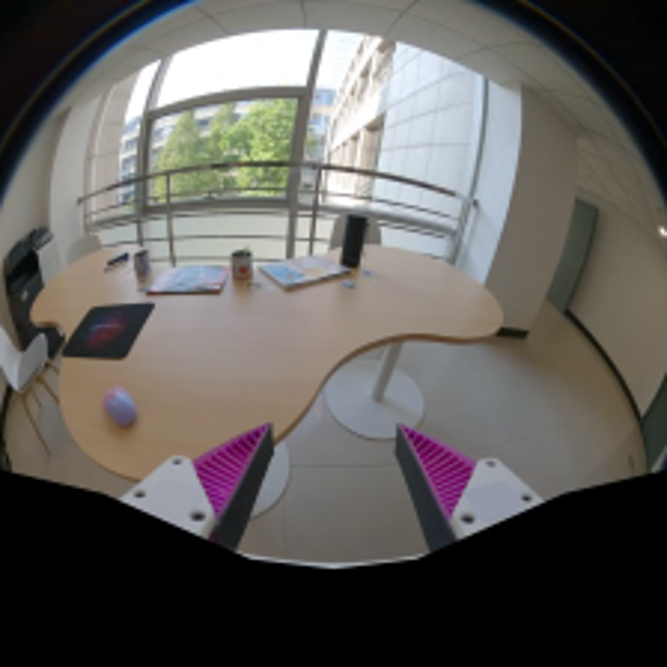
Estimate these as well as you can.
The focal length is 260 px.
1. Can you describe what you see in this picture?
I see a curved wooden table holding a dark mat, a lavender mouse and several other items, in a bright room with a large window and a metal railing.
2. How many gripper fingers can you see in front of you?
Two.
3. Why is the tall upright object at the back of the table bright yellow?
It's black, not yellow.
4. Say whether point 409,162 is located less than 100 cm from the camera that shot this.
No.
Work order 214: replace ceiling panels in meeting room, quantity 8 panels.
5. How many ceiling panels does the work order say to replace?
The work order says to replace 8 panels.
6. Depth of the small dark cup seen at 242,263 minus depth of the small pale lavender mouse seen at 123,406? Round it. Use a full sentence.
In this image, the small dark cup seen at 242,263 is behind the small pale lavender mouse seen at 123,406 by roughly 45 cm.
